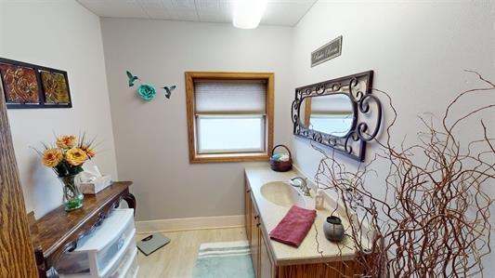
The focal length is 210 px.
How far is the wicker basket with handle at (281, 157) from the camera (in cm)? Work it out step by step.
Edge pixels: (281, 144), (281, 172)
Physical size ≈ 31.5 cm
Size in pixels = 172 - 144 = 28 px
Distance = focal length * physical size / size in pixels = 210 * 31.5 / 28 = 236.2 cm
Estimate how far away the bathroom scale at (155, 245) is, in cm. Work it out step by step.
Edge pixels: (139, 250), (165, 235)
Physical size ≈ 33.2 cm
Size in pixels = sqrt((165 - 139)^2 + (250 - 235)^2) = 30 px
Distance = focal length * physical size / size in pixels = 210 * 33.2 / 30 = 232.4 cm
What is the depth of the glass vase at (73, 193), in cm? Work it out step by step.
Edge pixels: (69, 175), (74, 210)
Physical size ≈ 24.5 cm
Size in pixels = sqrt((74 - 69)^2 + (210 - 175)^2) = 35 px
Distance = focal length * physical size / size in pixels = 210 * 24.5 / 35 = 147.0 cm
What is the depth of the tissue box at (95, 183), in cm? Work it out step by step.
Edge pixels: (80, 190), (111, 180)
Physical size ≈ 27.6 cm
Size in pixels = sqrt((111 - 80)^2 + (190 - 180)^2) = 33 px
Distance = focal length * physical size / size in pixels = 210 * 27.6 / 33 = 175.6 cm
